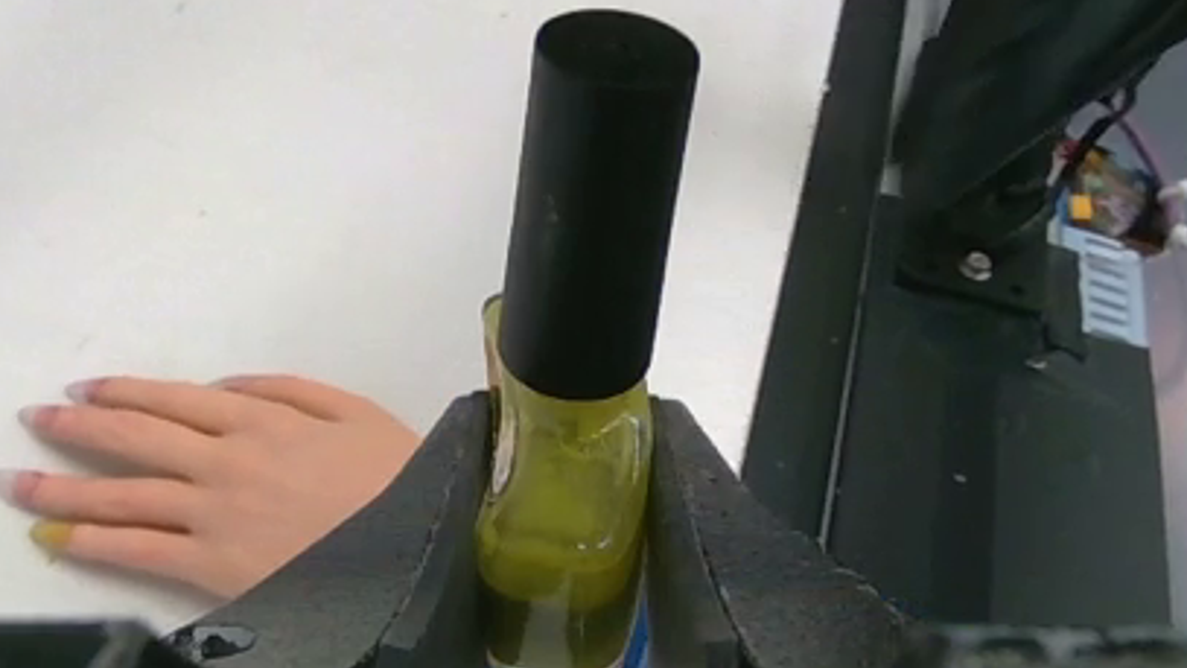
Question: Can u tell how long the black round cap at <613, 71> is
I need it in metres.
Answer: 0.039 meters

Question: Determine whether the black round cap at <613, 71> is narrower than 0.03 meters.
Answer: Yes

Question: Estimate how far from the lens the black round cap at <613, 71> is. I need it in metres.
Answer: 0.096 meters

